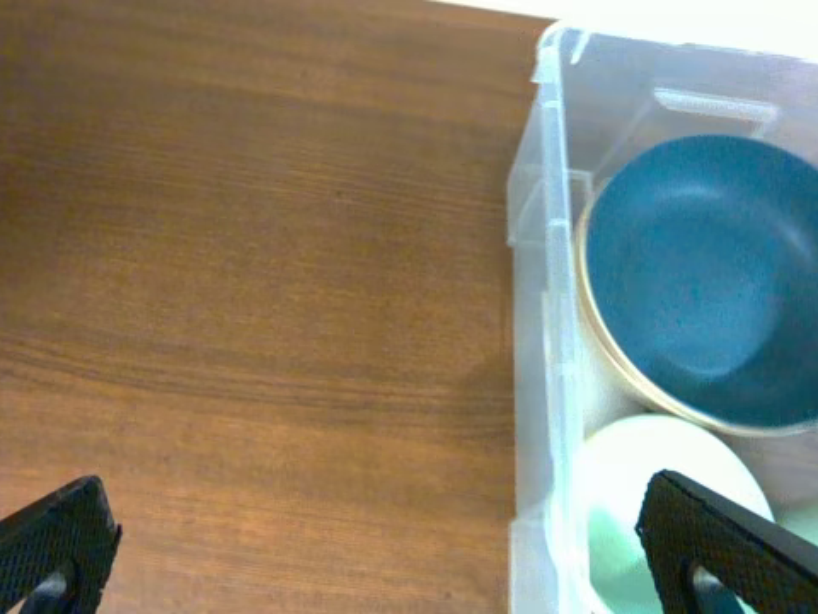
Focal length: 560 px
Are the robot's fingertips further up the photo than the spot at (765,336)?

No

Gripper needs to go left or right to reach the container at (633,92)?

Right

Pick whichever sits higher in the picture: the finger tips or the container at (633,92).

The container at (633,92)

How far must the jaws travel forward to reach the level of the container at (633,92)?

~34.1 centimetres

